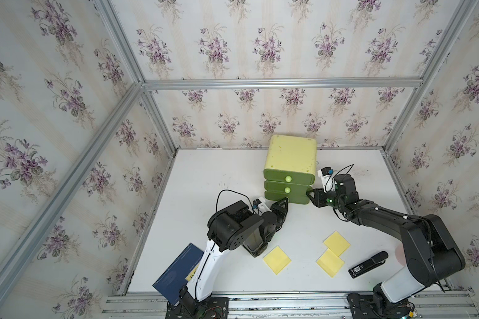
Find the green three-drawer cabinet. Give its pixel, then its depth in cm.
(290, 161), 88.3 cm
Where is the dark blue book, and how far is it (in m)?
(171, 283), 0.789 m
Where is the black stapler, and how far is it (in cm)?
(376, 261), 80.3 cm
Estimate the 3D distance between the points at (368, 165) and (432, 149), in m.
0.292
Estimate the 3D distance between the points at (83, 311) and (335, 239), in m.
0.868
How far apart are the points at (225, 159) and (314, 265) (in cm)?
72.8
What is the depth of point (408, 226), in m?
0.483
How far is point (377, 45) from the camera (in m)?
0.887
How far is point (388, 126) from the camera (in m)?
1.181
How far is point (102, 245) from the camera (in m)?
0.762
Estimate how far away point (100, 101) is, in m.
0.760
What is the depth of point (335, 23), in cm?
83.1
